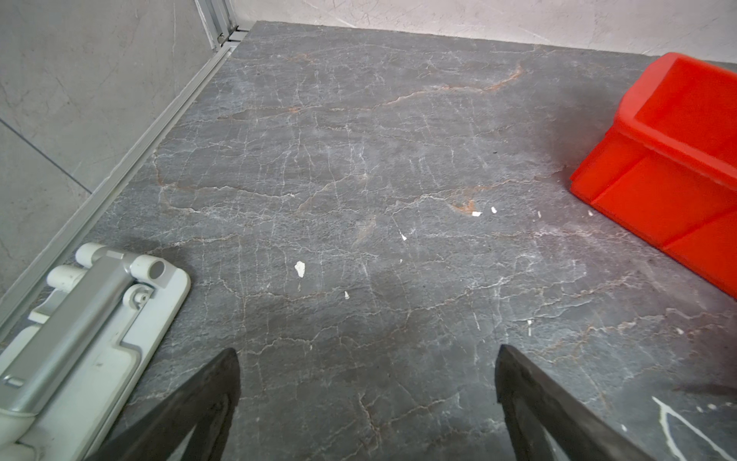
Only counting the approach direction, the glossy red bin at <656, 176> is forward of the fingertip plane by 3.4 in.
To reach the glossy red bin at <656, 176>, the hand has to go right.
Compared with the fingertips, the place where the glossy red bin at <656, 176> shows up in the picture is higher.
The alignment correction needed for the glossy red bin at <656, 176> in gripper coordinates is 6.9 in to the right and 1.5 in up.
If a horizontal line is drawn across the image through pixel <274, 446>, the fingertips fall above it.
